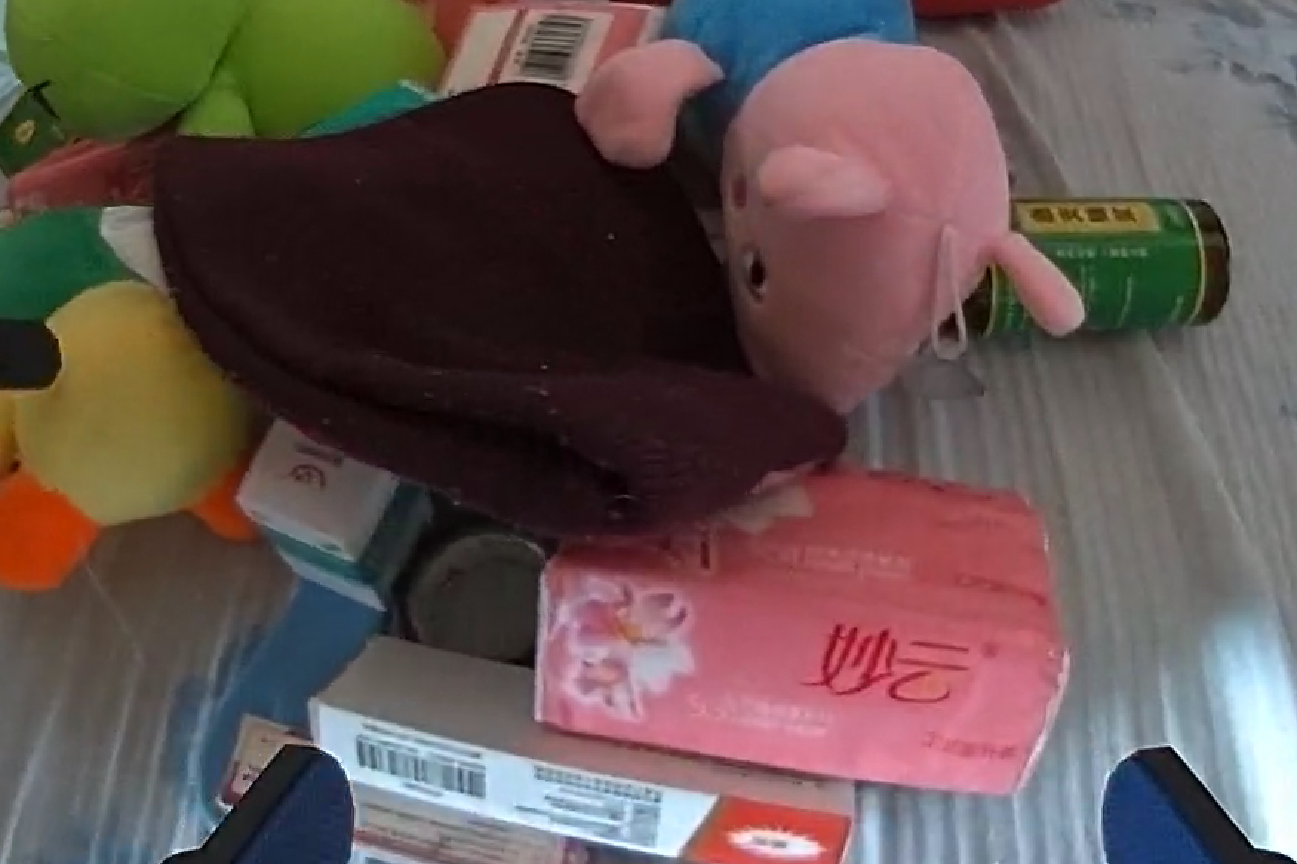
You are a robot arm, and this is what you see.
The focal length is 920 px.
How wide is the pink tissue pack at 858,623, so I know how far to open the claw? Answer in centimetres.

Approx. 7.4 cm.

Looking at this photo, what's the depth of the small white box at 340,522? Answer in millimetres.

Approx. 222 mm.

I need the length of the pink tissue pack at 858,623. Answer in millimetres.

Approx. 115 mm.

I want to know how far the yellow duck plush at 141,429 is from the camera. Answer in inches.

Approx. 8.5 in.

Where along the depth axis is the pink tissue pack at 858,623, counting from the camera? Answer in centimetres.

Approx. 18.9 cm.

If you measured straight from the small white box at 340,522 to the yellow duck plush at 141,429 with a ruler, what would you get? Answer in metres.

Approx. 0.068 m.

